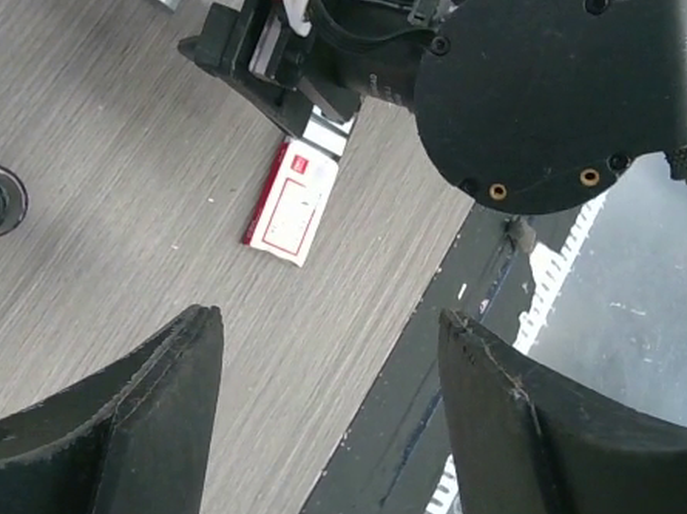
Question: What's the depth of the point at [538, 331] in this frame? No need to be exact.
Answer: The point at [538, 331] sits about 52 cm away.

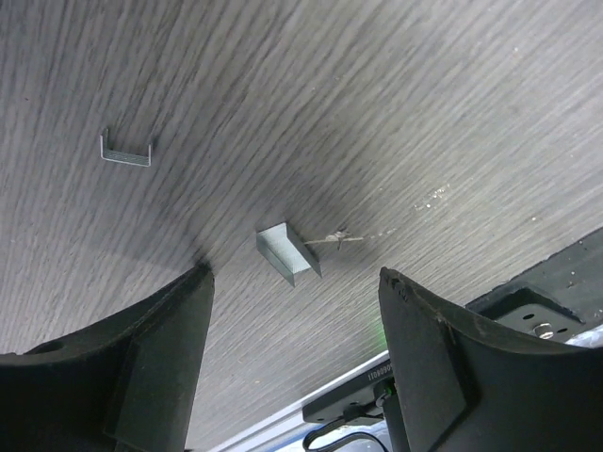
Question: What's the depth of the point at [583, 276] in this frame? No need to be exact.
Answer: The point at [583, 276] sits about 19 cm away.

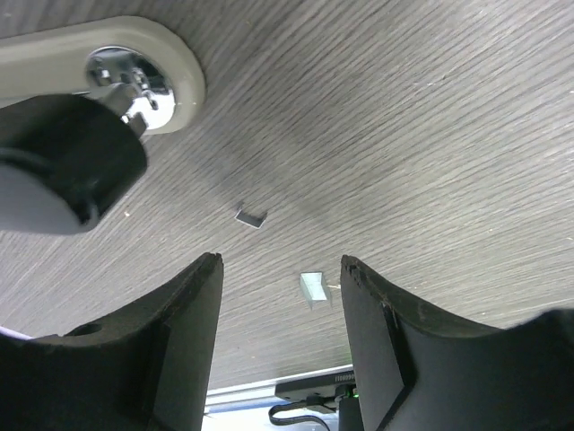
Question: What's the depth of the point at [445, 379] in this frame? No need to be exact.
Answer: The point at [445, 379] sits about 6 cm away.

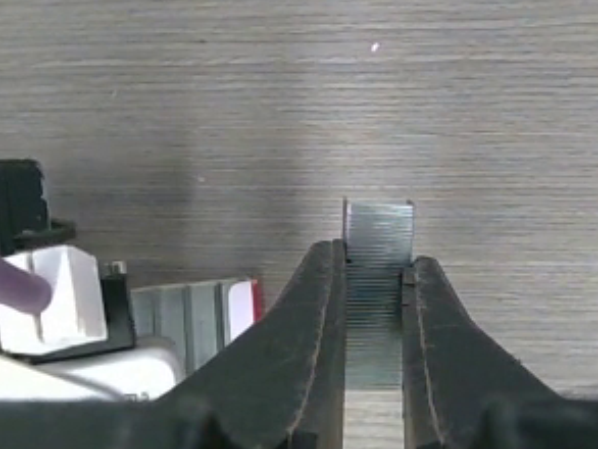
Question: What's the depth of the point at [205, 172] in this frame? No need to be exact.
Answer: The point at [205, 172] sits about 34 cm away.

